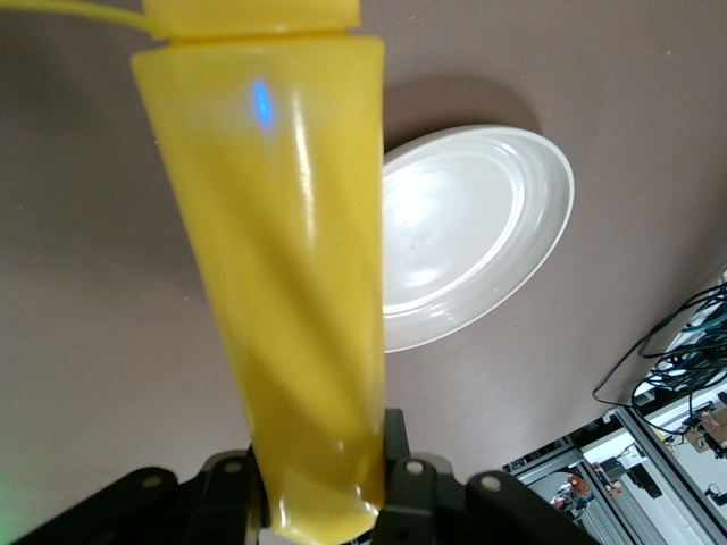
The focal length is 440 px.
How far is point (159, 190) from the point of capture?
213mm

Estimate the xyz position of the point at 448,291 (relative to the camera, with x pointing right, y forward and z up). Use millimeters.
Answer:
(67, 363, -14)

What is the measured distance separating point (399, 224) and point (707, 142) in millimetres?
283

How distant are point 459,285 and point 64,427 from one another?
319 mm

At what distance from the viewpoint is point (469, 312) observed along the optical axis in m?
0.374

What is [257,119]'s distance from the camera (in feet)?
0.214

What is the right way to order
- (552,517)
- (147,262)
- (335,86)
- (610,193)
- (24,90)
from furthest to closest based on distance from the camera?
1. (610,193)
2. (147,262)
3. (24,90)
4. (552,517)
5. (335,86)

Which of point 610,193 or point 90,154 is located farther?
point 610,193

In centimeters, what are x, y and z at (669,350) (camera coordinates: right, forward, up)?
(58.5, 84.0, -14.7)

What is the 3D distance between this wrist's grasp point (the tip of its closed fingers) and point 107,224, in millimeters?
153

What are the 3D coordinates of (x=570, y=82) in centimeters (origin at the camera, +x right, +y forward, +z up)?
(12.1, 25.8, 11.4)

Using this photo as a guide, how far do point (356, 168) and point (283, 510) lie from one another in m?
0.094

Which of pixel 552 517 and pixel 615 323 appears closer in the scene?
pixel 552 517

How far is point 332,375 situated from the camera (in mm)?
94

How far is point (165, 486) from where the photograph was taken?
4.25 inches

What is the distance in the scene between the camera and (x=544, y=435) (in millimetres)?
998

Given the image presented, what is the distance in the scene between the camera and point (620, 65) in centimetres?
26.3

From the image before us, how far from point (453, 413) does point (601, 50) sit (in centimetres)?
50.5

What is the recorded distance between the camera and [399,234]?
0.290 metres

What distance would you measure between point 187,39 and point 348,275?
0.151ft

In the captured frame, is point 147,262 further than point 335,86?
Yes

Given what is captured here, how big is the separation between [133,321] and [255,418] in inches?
8.09

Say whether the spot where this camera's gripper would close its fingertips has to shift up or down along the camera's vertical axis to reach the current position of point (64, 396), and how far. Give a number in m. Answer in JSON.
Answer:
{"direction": "down", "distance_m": 0.024}

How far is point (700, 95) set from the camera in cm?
31.3

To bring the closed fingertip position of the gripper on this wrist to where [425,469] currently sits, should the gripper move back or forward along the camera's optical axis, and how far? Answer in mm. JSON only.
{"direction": "back", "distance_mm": 48}

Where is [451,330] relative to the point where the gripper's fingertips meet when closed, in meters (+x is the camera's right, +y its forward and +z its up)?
(0.084, 0.213, 0.011)

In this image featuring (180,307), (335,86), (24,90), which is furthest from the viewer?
(180,307)
